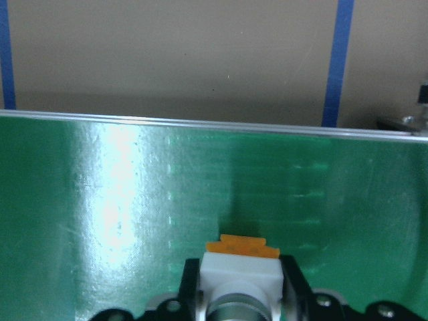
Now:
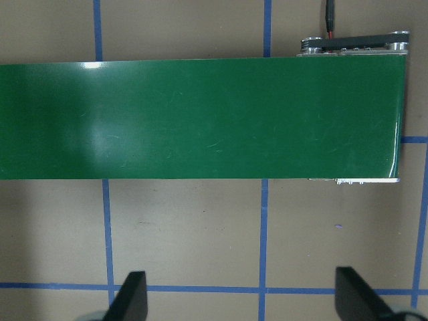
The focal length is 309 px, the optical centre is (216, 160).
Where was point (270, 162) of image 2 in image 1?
out of view
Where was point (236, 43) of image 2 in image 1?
[273, 68]
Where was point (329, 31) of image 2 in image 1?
out of view
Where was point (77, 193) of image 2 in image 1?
out of view
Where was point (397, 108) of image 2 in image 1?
out of view
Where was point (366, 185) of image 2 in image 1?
out of view
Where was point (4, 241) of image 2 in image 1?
out of view
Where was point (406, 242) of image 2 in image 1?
out of view
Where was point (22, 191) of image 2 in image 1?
out of view
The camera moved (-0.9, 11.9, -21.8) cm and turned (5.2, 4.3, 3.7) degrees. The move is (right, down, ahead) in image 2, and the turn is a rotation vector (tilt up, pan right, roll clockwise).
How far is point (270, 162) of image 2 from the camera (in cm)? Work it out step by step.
Same point in image 1: out of view, so can't triangulate
Depth by eye ≈ 39.0 cm
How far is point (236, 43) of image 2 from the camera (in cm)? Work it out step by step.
Same point in image 1: (273, 68)
Lens distortion: small
Without the rotation = (273, 68) rotated by (-5.2, -4.3, -3.7) degrees = (243, 96)
Shift in y = 96 - 43 = 53 px
Pixels from centre = 96 - 160 = -64 px
Depth = (focal length * move down - pixels from centre * move ahead) / shift = (309 * 11.9 - (-64) * (-21.8)) / 53 = (3677.1 - 1395.2) / 53 = 2281.9 / 53 = 43.1 cm
